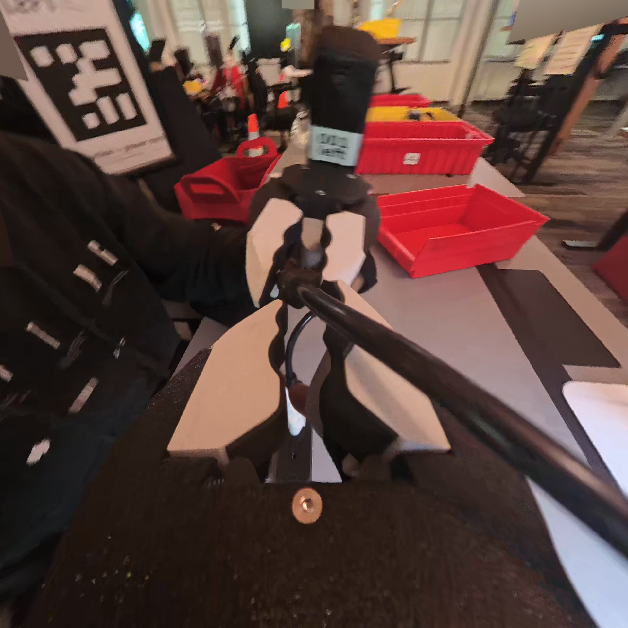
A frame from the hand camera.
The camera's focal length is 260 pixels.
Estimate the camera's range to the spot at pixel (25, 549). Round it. I'd estimate 27cm.
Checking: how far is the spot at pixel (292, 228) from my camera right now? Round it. The camera is 18cm from the spot at pixel (292, 228).
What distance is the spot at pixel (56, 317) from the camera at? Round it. 29cm or so.
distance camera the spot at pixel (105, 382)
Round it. That's 32cm.
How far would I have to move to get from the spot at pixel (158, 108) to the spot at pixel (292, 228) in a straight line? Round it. Around 67cm.
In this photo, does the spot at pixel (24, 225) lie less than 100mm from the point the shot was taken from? no
